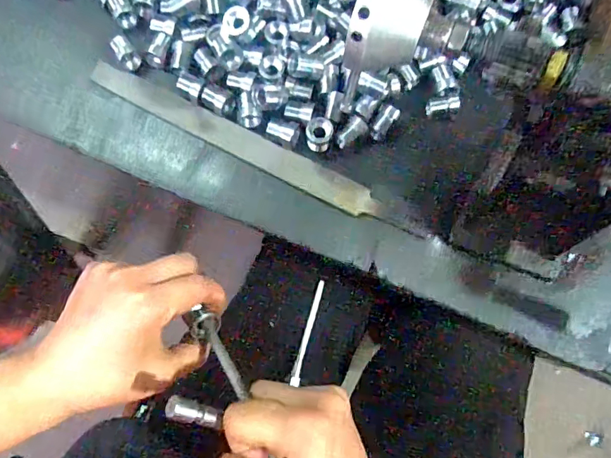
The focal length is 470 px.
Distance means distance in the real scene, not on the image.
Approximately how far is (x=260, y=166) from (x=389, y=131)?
0.105 metres

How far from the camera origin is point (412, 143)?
37.1 centimetres

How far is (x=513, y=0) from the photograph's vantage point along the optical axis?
1.282 ft

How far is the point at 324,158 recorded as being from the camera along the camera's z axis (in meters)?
0.374

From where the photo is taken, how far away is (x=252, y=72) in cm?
37.8

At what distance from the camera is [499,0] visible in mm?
392

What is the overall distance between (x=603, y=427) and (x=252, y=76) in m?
0.945

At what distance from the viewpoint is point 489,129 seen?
0.374 m

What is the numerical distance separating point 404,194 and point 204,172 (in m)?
0.159

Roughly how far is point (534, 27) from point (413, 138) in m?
0.139

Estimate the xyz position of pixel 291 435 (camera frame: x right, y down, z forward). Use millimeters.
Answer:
(-6, 98, 223)

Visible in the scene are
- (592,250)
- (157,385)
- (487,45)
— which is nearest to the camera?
(157,385)

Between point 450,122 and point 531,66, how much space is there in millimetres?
82

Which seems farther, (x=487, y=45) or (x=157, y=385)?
(x=487, y=45)

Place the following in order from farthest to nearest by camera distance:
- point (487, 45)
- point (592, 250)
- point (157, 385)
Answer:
1. point (487, 45)
2. point (592, 250)
3. point (157, 385)

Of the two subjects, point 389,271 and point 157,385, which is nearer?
point 157,385

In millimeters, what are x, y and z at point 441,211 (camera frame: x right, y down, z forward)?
(104, -13, 366)

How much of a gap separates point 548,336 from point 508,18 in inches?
10.11

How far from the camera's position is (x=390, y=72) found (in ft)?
1.238

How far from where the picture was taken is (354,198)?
365mm

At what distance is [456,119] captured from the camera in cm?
37.3

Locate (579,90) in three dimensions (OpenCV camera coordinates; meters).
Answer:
(0.208, -0.105, 0.363)
